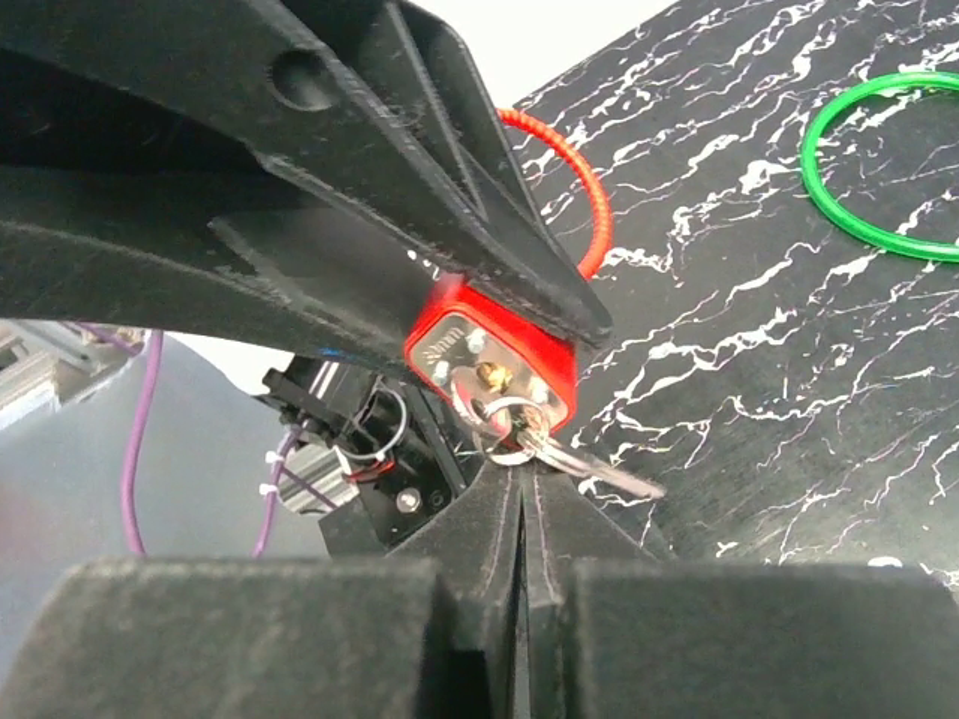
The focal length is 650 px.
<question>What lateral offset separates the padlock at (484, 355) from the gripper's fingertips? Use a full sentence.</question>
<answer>The arm's lateral step to align the jaws with the padlock at (484, 355) is 0.7 cm to the left.</answer>
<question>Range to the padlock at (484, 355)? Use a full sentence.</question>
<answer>From where the picture was taken, the padlock at (484, 355) is about 12.0 cm away.</answer>
